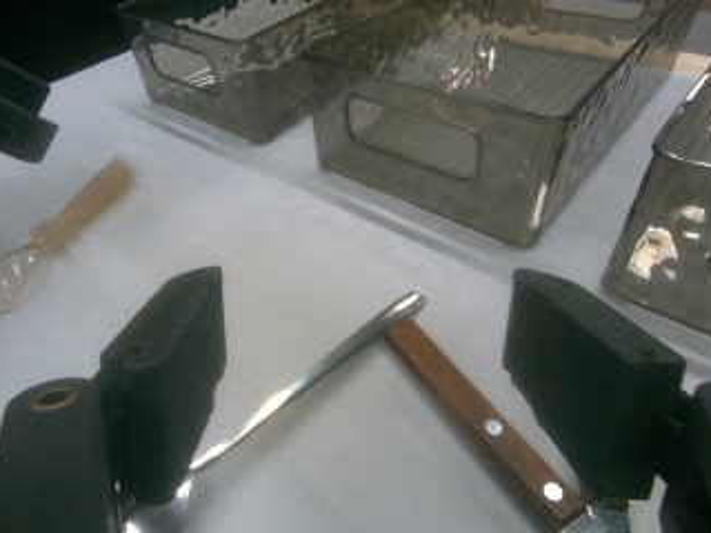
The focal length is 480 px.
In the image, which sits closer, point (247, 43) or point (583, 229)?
point (583, 229)

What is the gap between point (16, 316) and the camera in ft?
0.80

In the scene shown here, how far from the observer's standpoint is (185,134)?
0.37 meters

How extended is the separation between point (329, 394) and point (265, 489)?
0.151ft

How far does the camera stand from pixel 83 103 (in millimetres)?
423

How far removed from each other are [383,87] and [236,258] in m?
0.12

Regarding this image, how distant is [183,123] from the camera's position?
38.4 centimetres

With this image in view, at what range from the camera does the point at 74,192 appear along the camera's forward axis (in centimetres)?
32.4

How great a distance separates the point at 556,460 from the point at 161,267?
0.703 feet

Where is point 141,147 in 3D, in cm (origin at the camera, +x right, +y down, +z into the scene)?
(-16.6, -9.2, 36.1)

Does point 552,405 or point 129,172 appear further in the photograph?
point 129,172

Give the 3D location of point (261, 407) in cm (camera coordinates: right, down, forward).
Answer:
(-4.0, 5.9, 20.0)

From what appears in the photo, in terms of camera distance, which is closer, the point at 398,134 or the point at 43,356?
the point at 43,356

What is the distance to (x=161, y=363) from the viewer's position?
0.07 m

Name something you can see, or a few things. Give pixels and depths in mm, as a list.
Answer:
- wooden-handled knife (472,418): 186 mm

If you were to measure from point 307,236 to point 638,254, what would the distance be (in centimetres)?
16.3

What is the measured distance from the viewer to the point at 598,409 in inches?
3.01

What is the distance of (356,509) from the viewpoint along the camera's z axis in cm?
17.3
